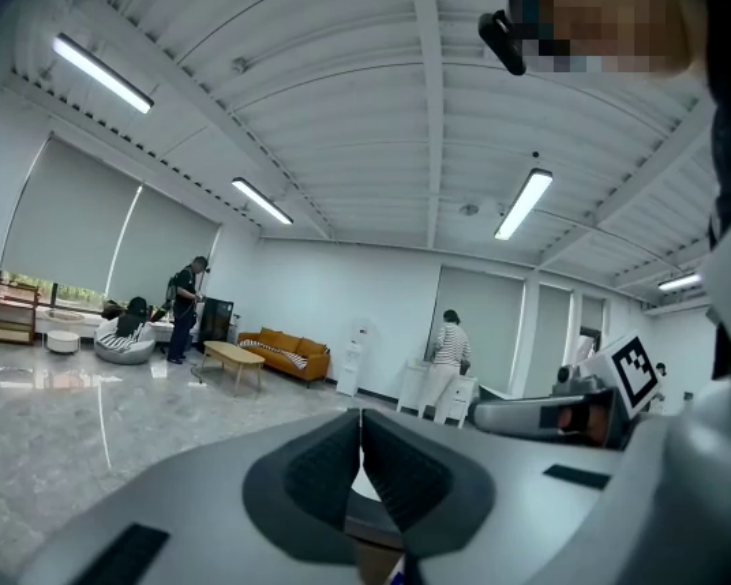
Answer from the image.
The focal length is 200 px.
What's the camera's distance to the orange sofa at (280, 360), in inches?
That's 124 inches.
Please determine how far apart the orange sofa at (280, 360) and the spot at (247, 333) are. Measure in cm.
About 107 centimeters, straight-line.
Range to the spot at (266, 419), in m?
It's roughly 1.76 meters from the lens.
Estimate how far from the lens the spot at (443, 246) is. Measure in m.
Approximately 3.36 meters.
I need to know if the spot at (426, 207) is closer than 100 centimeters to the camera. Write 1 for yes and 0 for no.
0
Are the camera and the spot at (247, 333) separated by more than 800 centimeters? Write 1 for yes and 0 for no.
0
